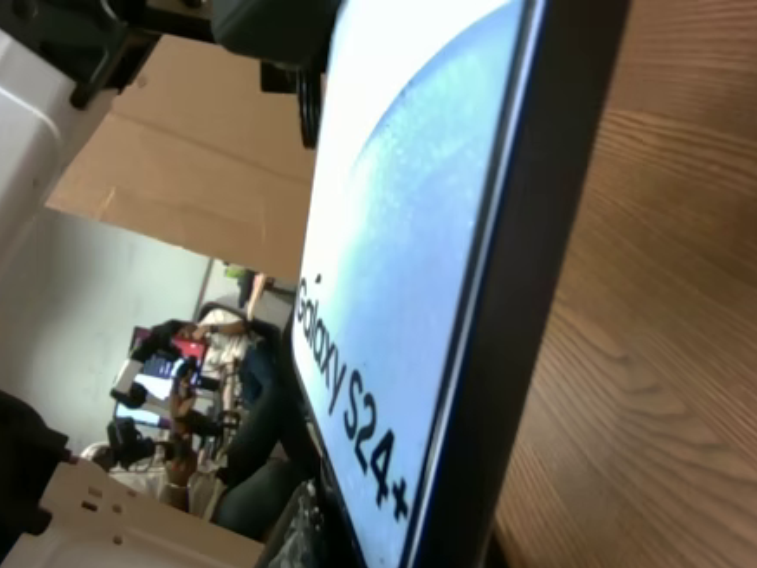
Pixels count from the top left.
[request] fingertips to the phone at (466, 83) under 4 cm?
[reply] No.
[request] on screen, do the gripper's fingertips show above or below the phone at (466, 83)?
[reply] Below.
